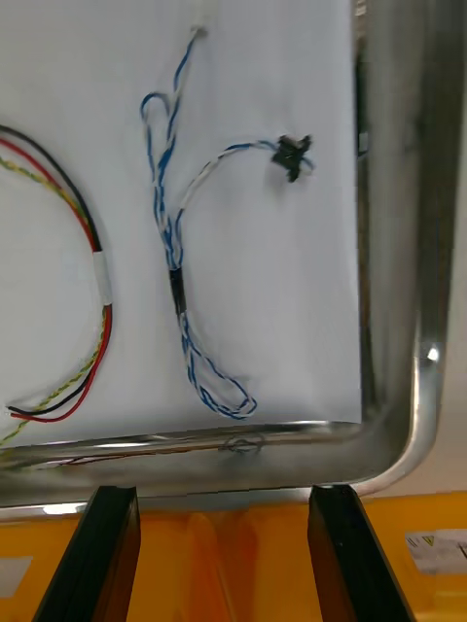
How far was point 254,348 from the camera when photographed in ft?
0.582

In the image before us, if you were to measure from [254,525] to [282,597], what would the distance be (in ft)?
0.151

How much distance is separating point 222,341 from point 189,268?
1.48 inches

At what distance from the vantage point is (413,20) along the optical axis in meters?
0.106

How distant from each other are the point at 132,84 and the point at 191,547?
22.5 centimetres

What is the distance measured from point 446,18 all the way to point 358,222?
2.59 inches

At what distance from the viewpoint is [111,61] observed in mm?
132

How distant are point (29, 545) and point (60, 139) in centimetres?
22.2

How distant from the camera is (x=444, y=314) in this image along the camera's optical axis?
0.440 ft

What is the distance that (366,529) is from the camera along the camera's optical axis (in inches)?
3.39

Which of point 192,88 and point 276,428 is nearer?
point 192,88

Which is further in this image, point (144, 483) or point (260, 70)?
point (144, 483)

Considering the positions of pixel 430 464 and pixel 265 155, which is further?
pixel 430 464

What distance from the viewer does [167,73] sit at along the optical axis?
0.434 ft

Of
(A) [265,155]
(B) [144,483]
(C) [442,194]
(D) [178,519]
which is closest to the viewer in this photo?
(C) [442,194]

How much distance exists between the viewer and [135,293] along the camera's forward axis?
168 millimetres

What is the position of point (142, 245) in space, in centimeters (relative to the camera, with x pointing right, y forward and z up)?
(-3.4, 15.9, 2.7)

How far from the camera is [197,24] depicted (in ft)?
0.414

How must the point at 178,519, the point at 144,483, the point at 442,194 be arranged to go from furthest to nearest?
1. the point at 178,519
2. the point at 144,483
3. the point at 442,194

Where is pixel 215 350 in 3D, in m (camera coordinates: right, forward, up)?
(-0.005, 0.179, -0.018)

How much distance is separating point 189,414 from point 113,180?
11.6 centimetres

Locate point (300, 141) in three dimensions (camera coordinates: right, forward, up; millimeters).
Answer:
(27, 140, 62)

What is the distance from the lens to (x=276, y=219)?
15.2cm
